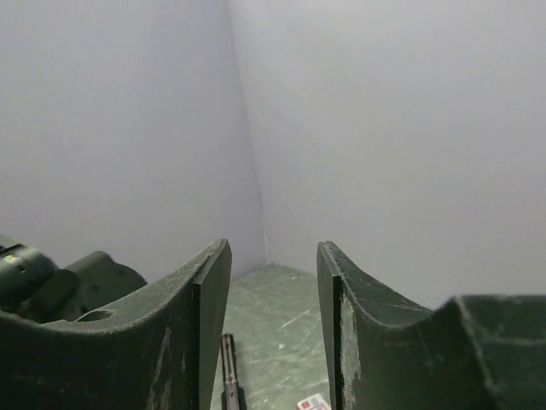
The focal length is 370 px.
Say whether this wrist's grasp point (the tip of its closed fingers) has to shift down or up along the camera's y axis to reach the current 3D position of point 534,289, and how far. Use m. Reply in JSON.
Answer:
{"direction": "down", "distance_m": 0.122}

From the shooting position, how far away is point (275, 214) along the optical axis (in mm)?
1059

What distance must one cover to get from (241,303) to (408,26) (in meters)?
0.68

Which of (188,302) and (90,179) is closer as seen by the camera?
(188,302)

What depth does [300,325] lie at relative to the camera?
0.76 meters

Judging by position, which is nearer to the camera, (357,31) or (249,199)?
(357,31)

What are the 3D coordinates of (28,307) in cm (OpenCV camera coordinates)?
(-17.8, 7.5, 27.5)

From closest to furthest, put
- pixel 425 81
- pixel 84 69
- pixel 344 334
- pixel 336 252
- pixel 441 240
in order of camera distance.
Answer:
1. pixel 344 334
2. pixel 336 252
3. pixel 425 81
4. pixel 441 240
5. pixel 84 69

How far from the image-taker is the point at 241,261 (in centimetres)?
107.4

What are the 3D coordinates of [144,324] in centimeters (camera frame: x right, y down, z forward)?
(-2.4, 2.2, 6.9)

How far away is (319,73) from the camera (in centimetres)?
80.7

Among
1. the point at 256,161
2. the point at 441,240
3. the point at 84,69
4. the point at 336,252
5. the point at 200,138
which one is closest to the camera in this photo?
the point at 336,252

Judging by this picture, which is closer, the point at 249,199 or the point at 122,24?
the point at 122,24

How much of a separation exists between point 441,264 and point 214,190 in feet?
1.90

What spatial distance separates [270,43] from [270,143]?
0.25 meters

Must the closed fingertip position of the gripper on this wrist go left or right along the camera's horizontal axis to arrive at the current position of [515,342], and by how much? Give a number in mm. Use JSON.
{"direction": "right", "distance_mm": 21}

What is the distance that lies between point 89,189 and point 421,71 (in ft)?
2.25

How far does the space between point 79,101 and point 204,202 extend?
364mm

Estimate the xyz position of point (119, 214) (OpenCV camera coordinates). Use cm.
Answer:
(-33.6, 2.1, 82.4)

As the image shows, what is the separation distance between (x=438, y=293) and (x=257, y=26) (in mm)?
746

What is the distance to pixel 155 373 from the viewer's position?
0.226 feet

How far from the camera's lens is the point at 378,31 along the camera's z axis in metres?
0.68

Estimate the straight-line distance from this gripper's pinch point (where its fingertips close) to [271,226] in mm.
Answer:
935

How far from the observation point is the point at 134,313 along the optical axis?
0.08 meters

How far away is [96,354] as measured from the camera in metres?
0.05

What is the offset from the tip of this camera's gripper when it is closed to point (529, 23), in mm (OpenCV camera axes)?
(364, -276, 356)

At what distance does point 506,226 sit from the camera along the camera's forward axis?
0.60 meters
